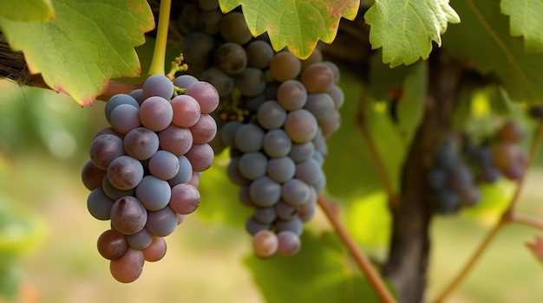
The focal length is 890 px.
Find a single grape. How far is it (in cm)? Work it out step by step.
Location: (128, 215)
Opposite edges: (123, 196), (134, 233)
Apparent size = sqrt((134 - 123)^2 + (233 - 196)^2) = 39 px
True size ≈ 1.8 cm
Distance = focal length * true size / apparent size = 890 * 1.8 / 39 = 41.1 cm
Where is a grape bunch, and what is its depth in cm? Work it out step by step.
Location: (149, 168)
Opposite edges: (113, 275), (179, 76)
Apparent size = sqrt((179 - 113)^2 + (275 - 76)^2) = 210 px
True size ≈ 10.2 cm
Distance = focal length * true size / apparent size = 890 * 10.2 / 210 = 43.2 cm
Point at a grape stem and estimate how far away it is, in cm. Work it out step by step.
Location: (375, 151)
Opposite edges: (362, 93), (394, 207)
Apparent size = sqrt((394 - 362)^2 + (207 - 93)^2) = 118 px
True size ≈ 10.2 cm
Distance = focal length * true size / apparent size = 890 * 10.2 / 118 = 76.9 cm
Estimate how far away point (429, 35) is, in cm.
46.7
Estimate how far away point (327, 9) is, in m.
0.457
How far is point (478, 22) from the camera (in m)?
0.563
